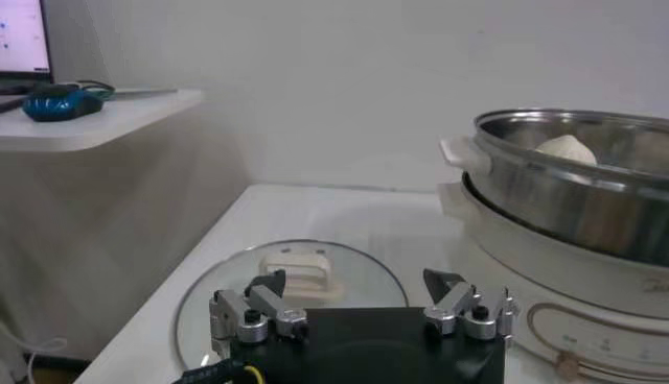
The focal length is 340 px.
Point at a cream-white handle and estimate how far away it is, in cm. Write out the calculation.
Pixel: (465, 157)
Edges: (443, 155), (487, 155)
Apparent size = 487 - 443 = 44 px
Real size ≈ 4.5 cm
Distance = focal length · real size / apparent size = 340 · 4.5 / 44 = 34.8 cm
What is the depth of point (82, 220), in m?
0.882
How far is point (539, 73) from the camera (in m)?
0.634
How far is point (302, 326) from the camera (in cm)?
15.5
